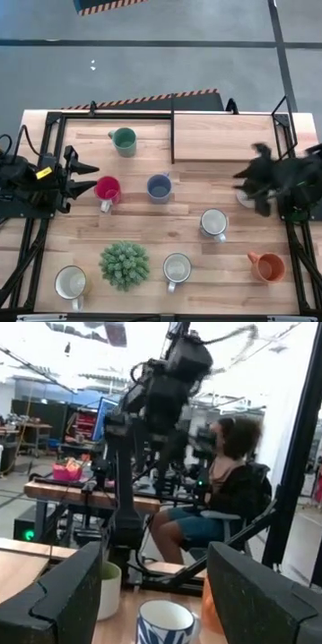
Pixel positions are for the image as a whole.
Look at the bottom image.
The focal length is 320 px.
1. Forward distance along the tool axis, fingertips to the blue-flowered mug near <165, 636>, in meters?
0.244 m.
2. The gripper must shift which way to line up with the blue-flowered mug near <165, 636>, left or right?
Right.
